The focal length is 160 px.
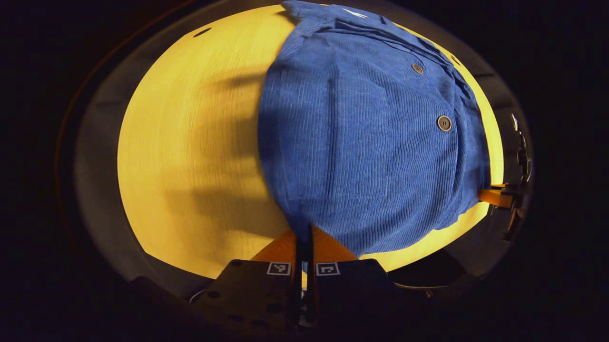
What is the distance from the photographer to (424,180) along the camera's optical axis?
14.1 centimetres

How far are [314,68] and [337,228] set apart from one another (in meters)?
0.185

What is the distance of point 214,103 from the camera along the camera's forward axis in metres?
0.140

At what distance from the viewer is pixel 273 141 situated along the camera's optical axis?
0.434 feet

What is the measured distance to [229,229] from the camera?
15.3 cm

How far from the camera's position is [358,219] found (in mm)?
138

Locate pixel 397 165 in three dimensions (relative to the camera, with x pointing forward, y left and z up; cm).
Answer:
(13.5, -9.6, 1.1)

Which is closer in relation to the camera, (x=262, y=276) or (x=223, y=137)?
(x=262, y=276)

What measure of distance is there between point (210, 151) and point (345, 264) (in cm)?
17.2

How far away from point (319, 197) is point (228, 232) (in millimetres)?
118

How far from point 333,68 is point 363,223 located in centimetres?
18.5

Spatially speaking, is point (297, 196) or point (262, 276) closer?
point (262, 276)

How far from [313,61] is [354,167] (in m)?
0.135

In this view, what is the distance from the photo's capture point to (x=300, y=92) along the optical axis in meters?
0.123

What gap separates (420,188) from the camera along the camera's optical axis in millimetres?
142

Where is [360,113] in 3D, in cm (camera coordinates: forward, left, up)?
(12.6, -5.3, 6.5)

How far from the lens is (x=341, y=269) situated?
2.63 inches

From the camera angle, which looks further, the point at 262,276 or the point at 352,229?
the point at 352,229

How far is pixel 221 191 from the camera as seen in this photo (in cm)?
14.8

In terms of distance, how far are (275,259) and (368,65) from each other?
225 millimetres

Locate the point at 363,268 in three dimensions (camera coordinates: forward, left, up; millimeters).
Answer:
(63, -32, -59)
